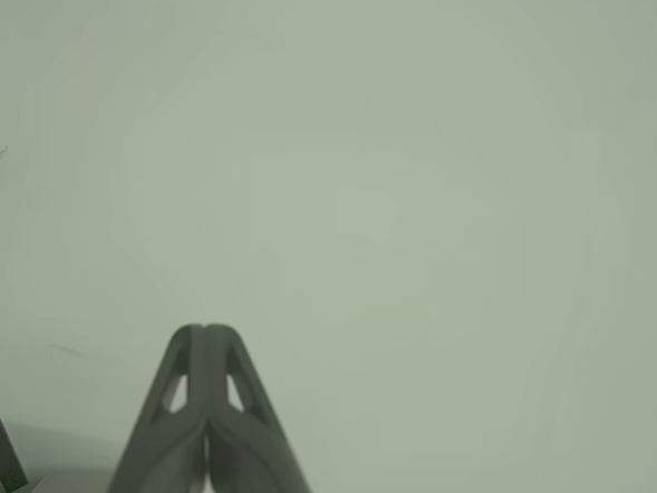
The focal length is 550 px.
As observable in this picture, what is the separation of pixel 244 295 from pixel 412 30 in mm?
323

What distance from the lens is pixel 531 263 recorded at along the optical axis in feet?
2.032

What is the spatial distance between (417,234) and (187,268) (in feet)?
0.834

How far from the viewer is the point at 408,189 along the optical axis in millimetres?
581

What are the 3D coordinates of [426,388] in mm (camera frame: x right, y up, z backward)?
(117, -174, -691)

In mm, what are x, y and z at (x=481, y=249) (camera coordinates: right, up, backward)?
(157, -4, -612)

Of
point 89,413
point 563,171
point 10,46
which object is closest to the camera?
point 10,46

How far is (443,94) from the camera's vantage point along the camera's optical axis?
1.774ft

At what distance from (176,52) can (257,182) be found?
0.151m

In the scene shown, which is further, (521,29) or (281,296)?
(281,296)

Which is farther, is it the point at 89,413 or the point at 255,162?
the point at 89,413

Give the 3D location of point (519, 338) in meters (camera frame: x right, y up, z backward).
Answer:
(0.211, -0.105, -0.660)

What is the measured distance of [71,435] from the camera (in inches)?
28.18

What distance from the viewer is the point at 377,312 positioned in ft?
2.114

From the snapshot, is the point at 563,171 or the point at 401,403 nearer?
the point at 563,171

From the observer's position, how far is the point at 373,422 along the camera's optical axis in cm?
71.5

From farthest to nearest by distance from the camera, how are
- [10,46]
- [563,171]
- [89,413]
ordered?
[89,413], [563,171], [10,46]

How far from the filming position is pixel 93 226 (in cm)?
57.9

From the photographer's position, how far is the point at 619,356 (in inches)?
26.41

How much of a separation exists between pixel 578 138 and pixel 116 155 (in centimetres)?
45.2

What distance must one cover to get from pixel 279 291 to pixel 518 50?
33.3cm

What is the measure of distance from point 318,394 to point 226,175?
0.308 m

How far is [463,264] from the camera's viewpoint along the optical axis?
0.619 metres
